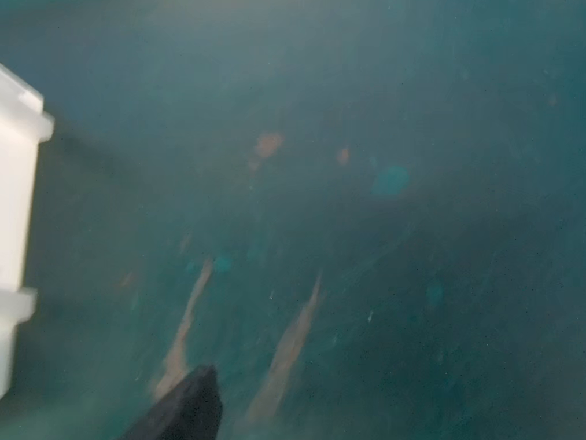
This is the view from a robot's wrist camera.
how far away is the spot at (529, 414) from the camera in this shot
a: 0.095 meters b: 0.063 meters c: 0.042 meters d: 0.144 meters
d
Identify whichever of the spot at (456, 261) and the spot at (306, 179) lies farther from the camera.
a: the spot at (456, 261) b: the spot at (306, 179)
b
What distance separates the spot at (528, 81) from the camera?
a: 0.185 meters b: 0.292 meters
a
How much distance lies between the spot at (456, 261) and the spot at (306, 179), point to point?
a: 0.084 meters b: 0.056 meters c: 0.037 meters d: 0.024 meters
a
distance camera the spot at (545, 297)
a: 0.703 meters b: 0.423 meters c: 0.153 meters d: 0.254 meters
c
